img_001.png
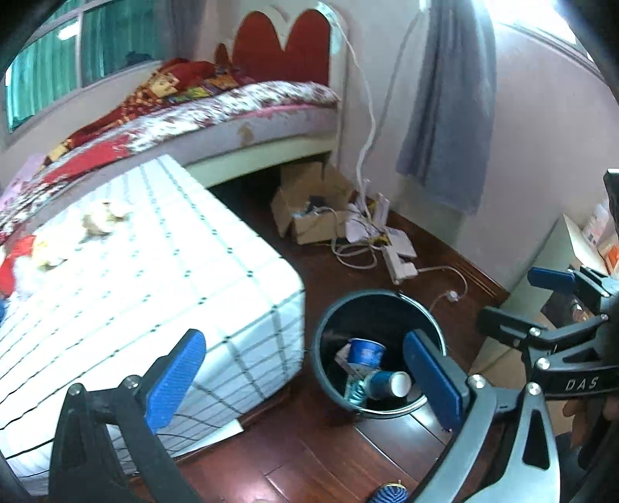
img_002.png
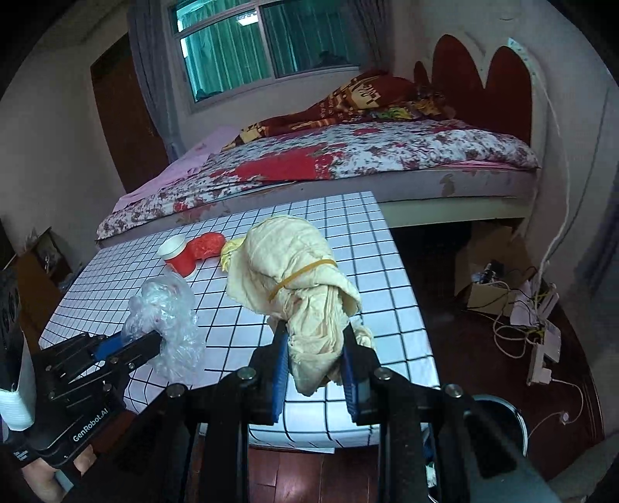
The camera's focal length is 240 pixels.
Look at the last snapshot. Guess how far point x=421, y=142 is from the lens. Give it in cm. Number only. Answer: 60.6
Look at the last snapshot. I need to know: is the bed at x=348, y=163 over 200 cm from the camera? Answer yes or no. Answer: No.
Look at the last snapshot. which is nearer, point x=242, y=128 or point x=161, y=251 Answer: point x=161, y=251
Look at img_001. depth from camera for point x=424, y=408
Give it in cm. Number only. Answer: 46.1
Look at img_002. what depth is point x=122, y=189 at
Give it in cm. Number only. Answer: 208.5
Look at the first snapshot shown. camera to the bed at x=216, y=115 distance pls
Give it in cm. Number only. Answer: 57.0
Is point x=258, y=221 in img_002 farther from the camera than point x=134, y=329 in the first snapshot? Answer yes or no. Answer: Yes.
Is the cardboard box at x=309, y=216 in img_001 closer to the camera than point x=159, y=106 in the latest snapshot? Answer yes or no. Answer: Yes.
